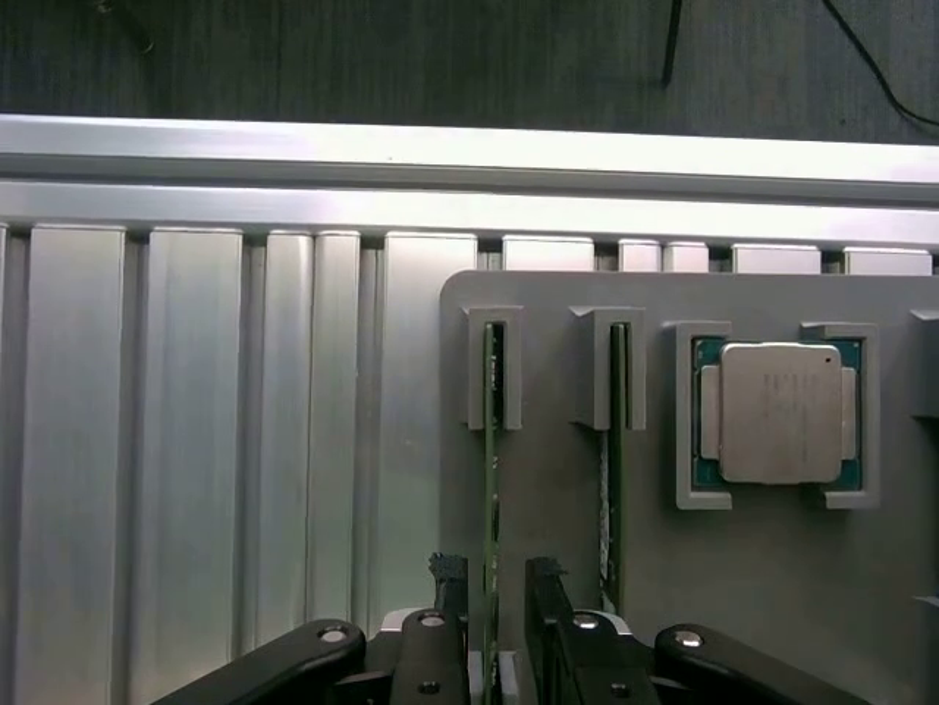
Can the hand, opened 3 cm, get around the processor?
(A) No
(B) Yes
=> A
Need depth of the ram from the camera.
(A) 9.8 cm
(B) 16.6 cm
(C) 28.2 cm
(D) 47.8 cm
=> B
